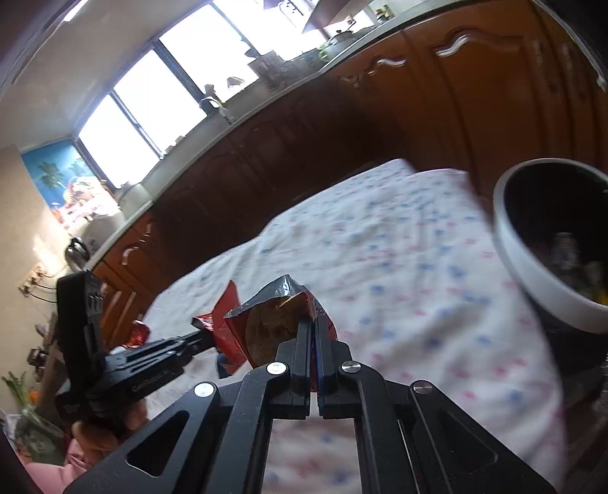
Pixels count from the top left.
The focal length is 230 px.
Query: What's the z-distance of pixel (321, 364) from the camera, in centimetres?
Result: 8.3
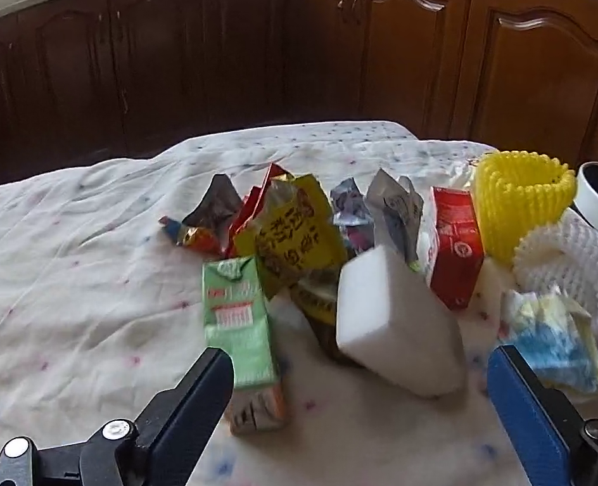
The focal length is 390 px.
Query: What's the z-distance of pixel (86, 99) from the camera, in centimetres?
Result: 121.8
